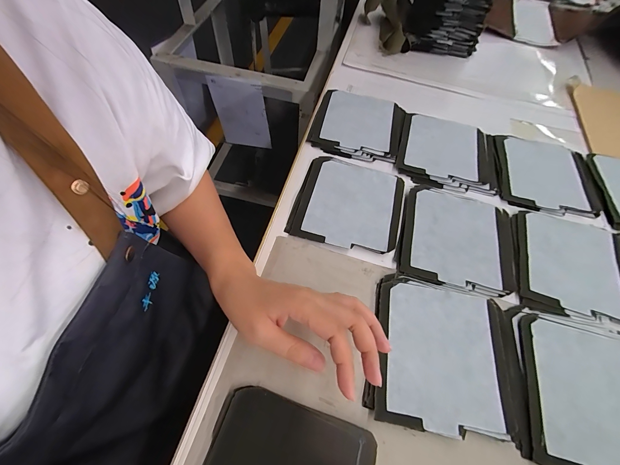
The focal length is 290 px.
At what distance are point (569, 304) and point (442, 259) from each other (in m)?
0.144

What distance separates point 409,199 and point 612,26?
0.746 meters

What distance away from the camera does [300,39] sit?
130.6 centimetres

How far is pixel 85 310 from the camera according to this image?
217mm

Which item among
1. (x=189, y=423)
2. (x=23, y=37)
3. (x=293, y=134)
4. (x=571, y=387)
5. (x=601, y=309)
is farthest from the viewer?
(x=293, y=134)

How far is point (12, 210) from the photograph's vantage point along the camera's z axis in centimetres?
17.4

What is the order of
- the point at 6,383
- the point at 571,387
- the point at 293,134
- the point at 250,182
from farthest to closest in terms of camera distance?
the point at 293,134 → the point at 250,182 → the point at 571,387 → the point at 6,383

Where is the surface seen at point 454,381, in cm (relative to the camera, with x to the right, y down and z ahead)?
(14.0, 14.4, 27.7)

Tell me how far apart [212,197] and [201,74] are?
50.1 cm

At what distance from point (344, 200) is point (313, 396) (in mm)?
229

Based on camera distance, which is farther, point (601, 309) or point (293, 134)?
point (293, 134)

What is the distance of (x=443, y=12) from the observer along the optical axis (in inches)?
20.66

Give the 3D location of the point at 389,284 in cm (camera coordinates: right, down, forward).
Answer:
(9.0, 5.9, 32.2)

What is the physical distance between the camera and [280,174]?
103.0 centimetres

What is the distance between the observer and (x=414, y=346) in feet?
0.954

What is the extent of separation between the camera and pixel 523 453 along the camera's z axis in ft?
0.834

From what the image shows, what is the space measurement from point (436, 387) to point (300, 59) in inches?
60.18

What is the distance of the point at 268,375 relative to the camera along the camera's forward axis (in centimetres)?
27.2

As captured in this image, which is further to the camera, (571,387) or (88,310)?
(571,387)

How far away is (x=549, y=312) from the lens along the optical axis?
0.322m

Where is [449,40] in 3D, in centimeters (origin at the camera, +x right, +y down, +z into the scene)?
(27.3, -37.8, 56.2)

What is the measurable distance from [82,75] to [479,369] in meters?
0.410

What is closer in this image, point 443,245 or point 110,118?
point 110,118
